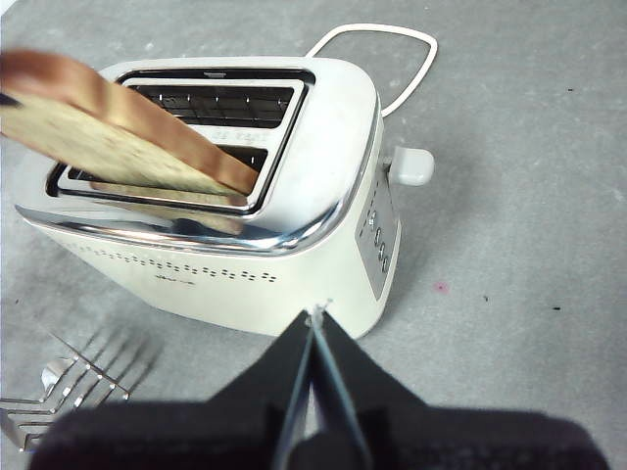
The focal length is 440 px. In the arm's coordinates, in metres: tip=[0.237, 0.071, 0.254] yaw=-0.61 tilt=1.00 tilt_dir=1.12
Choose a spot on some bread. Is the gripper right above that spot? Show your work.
Bread: at (119, 137)
Where the gripper would land: (394, 454)
Offset right in the image ~ -0.094 m
Offset up in the image ~ 0.096 m
Image right, in the arm's axes = (cos(yaw), sin(yaw)) = (cos(-0.61), sin(-0.61)) = (0.820, -0.573)
Image up, in the arm's axes = (-sin(yaw), cos(yaw)) = (0.573, 0.820)
Move = offset right * image right + offset up * image up = -0.094 * (0.820, -0.573) + 0.096 * (0.573, 0.820) = (-0.022, 0.133) m
Goal = tip + move = (0.237, 0.071) + (-0.022, 0.133) = (0.215, 0.204) m
Length of the move = sqrt((-0.022)**2 + 0.133**2) = 0.135 m
Lined up (within 0.02 m)? 0.135 >= 0.02, so no
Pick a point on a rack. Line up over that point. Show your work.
Rack: at (59, 387)
Where the gripper would land: (394, 454)
Offset right in the image ~ -0.323 m
Offset up in the image ~ 0.067 m
Image right, in the arm's axes = (cos(yaw), sin(yaw)) = (cos(-0.61), sin(-0.61)) = (0.820, -0.573)
Image up, in the arm's axes = (-sin(yaw), cos(yaw)) = (0.573, 0.820)
Move = offset right * image right + offset up * image up = -0.323 * (0.820, -0.573) + 0.067 * (0.573, 0.820) = (-0.226, 0.240) m
Goal = tip + move = (0.237, 0.071) + (-0.226, 0.240) = (0.011, 0.311) m
Length of the move = sqrt((-0.226)**2 + 0.240**2) = 0.330 m
Lined up before the move (within 0.02 m)? 0.330 >= 0.02, so no
